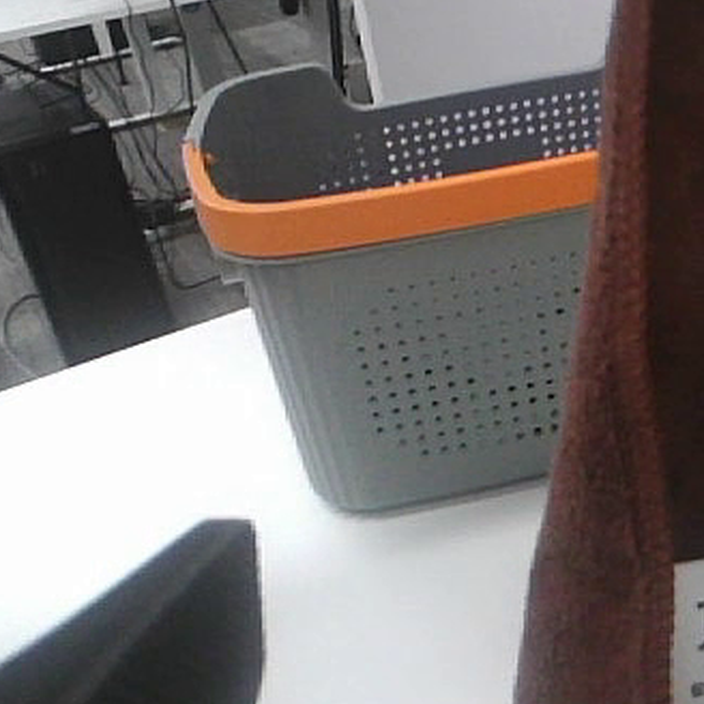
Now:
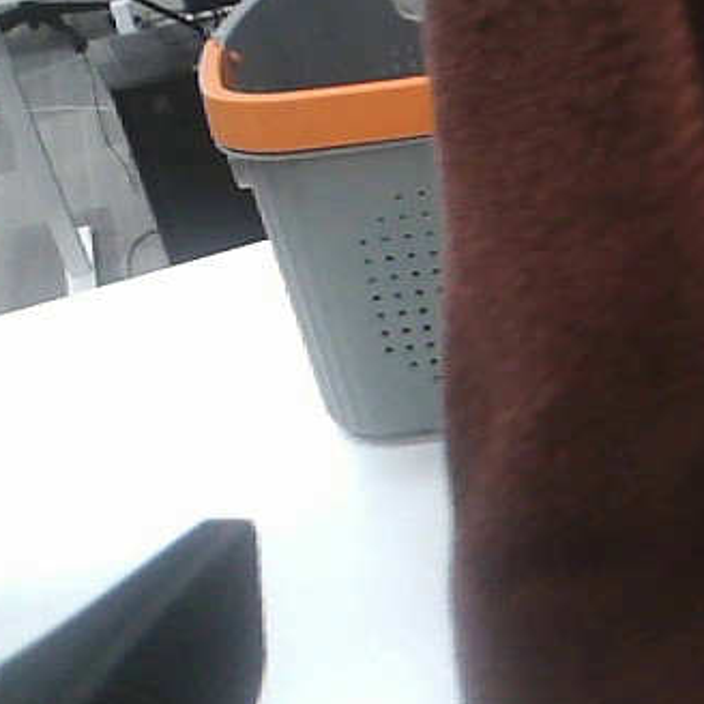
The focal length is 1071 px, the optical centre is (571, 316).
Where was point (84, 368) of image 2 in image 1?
[50, 458]
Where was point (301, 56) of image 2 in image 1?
[263, 154]
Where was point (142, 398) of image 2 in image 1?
[116, 484]
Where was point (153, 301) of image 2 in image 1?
[107, 387]
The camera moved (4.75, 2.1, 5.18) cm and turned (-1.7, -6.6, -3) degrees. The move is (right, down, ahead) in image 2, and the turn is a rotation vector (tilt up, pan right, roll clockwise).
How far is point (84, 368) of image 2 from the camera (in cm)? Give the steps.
In image 1: (50, 458)
Lens distortion: small
With the camera's turn undone = (50, 458) rotated by (1.7, 6.6, 3) degrees = (191, 397)
Parallax in x = 191 - 84 = 107 px
Pixels from centre = 191 - 571 = -380 px
Depth = (focal length * move right - pixels from centre * move ahead) / parallax = (1071 * 4.75 - (-380) * 5.18) / 107 = (5087.25 - (-1968.4)) / 107 = 7055.65 / 107 = 65.9 cm
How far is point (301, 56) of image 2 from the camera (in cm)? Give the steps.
In image 1: (263, 154)
Lens distortion: small
With the camera's turn undone = (263, 154) rotated by (1.7, 6.6, 3) degrees = (401, 113)
Parallax in x = 401 - 301 = 100 px
Pixels from centre = 401 - 571 = -170 px
Depth = (focal length * move right - pixels from centre * move ahead) / parallax = (1071 * 4.75 - (-170) * 5.18) / 100 = (5087.25 - (-880.6)) / 100 = 5967.85 / 100 = 59.7 cm
